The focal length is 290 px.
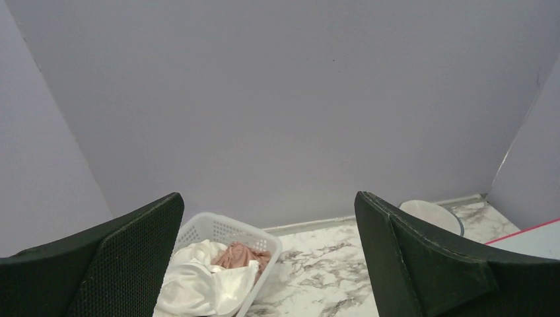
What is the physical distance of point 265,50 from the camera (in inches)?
23.15

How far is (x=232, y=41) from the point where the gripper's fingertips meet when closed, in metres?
0.498

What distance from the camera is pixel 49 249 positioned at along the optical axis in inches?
2.96

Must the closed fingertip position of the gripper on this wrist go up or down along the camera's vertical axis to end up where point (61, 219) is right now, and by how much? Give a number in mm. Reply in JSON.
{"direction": "down", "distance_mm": 87}

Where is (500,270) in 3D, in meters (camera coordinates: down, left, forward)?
(0.020, -0.040, 0.052)

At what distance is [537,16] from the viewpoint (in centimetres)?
67.0

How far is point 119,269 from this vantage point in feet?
0.293

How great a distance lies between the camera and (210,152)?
69.5cm

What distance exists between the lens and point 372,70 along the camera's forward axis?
0.660 metres

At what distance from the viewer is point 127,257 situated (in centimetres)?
9.4

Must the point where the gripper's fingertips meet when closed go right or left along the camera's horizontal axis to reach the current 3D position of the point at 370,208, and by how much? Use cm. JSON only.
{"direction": "right", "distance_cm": 4.6}

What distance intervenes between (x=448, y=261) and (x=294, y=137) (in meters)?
0.658

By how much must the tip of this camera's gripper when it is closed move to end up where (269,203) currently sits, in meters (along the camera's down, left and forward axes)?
(0.099, 0.032, 0.675)

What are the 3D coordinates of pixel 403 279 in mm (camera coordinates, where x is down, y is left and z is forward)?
(38, -39, 92)

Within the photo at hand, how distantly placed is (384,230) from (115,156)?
2.249 feet

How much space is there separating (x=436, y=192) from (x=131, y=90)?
940mm

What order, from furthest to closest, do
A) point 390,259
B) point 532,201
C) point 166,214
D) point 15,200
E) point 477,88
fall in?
point 532,201 > point 477,88 > point 15,200 > point 166,214 > point 390,259

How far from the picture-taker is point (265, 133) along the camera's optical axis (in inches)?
27.44

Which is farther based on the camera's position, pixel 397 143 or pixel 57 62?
pixel 397 143

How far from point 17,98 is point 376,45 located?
0.674 meters

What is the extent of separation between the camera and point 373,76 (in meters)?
0.669

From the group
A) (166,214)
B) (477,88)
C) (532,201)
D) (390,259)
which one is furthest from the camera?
(532,201)

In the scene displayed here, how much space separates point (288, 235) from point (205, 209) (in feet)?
0.834

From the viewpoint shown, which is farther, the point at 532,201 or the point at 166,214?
the point at 532,201

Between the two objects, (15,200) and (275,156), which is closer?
(15,200)

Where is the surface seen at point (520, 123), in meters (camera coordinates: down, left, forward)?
(-0.116, -0.718, 0.856)

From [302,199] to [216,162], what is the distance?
28.1cm
